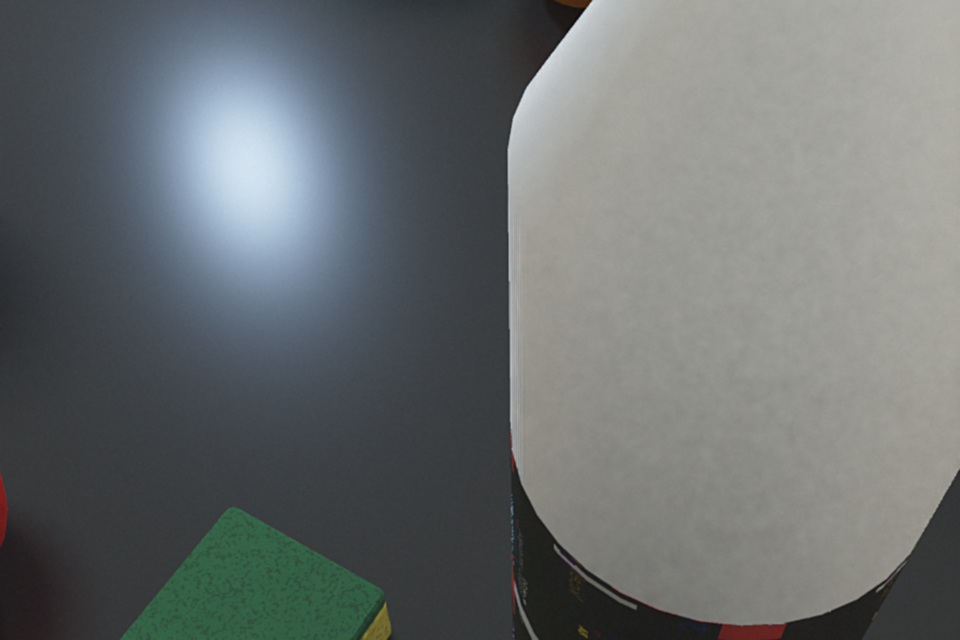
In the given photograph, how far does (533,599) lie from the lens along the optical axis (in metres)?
0.26

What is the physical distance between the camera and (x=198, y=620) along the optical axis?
352 mm

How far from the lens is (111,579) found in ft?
1.29

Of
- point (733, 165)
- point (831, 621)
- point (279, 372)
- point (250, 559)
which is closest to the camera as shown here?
point (733, 165)

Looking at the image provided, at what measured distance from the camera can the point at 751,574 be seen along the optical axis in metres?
0.20

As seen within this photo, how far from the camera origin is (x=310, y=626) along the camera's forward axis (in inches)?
13.77

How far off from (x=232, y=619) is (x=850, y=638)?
19.1cm

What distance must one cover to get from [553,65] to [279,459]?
27.3cm

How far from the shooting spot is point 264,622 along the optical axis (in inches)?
13.82

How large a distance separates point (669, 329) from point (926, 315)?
0.109ft

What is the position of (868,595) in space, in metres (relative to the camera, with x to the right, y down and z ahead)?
(0.074, 0.052, 0.220)

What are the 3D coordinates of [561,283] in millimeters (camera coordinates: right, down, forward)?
(12, -5, 168)

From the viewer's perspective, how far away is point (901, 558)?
0.22 m

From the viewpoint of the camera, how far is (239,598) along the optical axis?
1.168ft

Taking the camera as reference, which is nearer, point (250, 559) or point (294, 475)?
point (250, 559)

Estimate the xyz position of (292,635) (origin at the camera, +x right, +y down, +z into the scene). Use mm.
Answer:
(-57, 95, 348)

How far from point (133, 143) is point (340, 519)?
0.22 metres

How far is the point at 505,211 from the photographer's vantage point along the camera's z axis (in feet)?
1.62

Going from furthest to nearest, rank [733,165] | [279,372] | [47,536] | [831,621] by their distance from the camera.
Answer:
[279,372] > [47,536] > [831,621] > [733,165]

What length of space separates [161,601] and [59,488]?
0.08 meters

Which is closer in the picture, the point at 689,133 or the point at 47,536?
the point at 689,133

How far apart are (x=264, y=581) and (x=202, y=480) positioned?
0.228ft

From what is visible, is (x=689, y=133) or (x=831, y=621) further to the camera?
(x=831, y=621)
